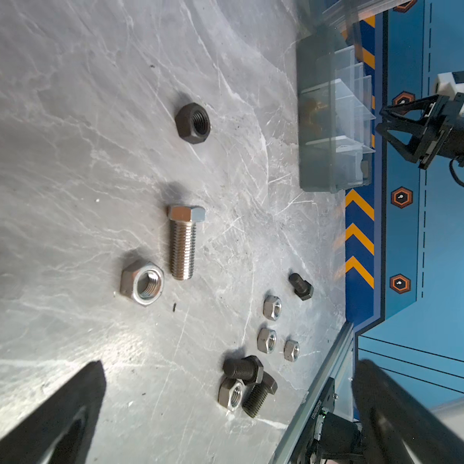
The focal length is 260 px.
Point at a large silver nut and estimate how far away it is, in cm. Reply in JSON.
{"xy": [143, 277], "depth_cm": 16.1}
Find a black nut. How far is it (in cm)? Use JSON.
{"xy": [191, 118], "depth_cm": 18.4}
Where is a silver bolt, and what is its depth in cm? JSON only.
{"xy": [184, 215], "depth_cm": 17.3}
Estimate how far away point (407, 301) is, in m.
0.63
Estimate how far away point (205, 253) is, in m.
0.22
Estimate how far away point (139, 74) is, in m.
0.17
